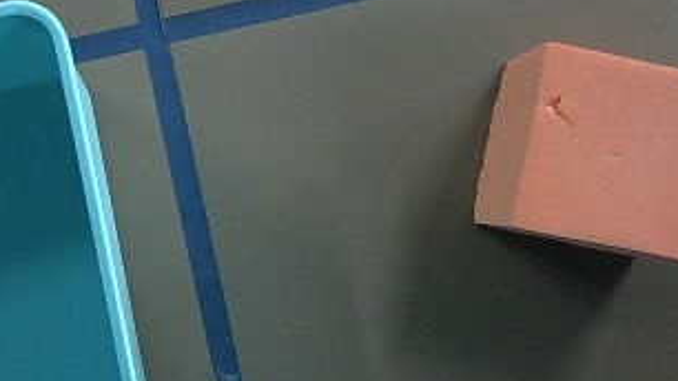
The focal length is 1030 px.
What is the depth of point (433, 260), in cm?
38.4
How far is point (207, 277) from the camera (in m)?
0.39
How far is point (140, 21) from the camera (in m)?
0.39
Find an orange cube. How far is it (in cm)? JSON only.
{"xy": [608, 147], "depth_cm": 32.6}
